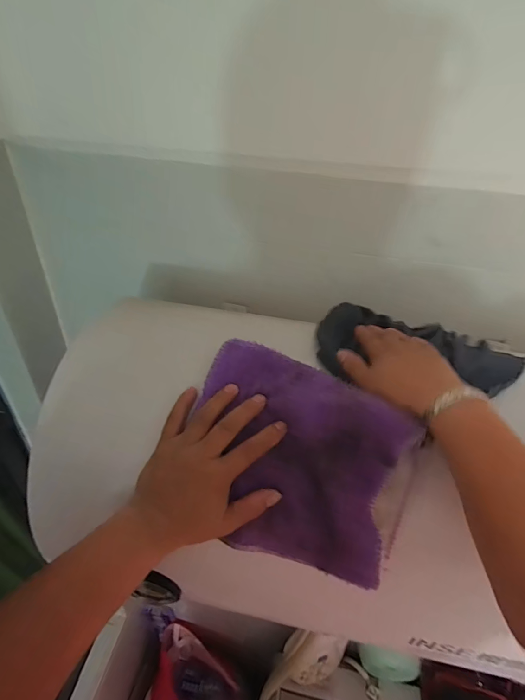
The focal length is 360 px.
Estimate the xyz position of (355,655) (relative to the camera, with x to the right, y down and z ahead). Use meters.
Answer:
(0.341, 1.126, 1.267)

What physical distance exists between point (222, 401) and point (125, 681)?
1.75 metres

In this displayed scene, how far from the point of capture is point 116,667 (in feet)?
4.50

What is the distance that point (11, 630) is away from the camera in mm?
218

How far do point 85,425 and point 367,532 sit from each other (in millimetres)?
307

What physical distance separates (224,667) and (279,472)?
1642mm

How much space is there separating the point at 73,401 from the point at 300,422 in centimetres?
24.0

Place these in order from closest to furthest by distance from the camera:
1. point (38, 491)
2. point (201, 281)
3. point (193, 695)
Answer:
1. point (38, 491)
2. point (201, 281)
3. point (193, 695)

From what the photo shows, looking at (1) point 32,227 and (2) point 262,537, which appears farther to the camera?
(1) point 32,227

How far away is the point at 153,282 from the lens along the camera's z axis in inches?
24.20

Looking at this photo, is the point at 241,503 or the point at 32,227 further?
the point at 32,227

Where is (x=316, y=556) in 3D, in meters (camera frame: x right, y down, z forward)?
(0.046, 0.178, 0.302)

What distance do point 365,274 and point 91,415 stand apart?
1.604 ft

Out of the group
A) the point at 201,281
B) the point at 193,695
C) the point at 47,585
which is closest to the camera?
the point at 47,585

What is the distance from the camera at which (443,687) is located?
123.6 centimetres

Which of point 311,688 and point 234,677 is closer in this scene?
point 311,688

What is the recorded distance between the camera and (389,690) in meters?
1.21

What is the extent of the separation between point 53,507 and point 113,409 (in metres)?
0.12

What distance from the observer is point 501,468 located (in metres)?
0.24

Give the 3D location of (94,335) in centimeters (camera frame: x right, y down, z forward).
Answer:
(-18.4, -1.5, 40.0)

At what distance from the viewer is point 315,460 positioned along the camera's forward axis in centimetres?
30.5

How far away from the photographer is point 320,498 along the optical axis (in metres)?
0.30

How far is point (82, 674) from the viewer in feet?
3.59
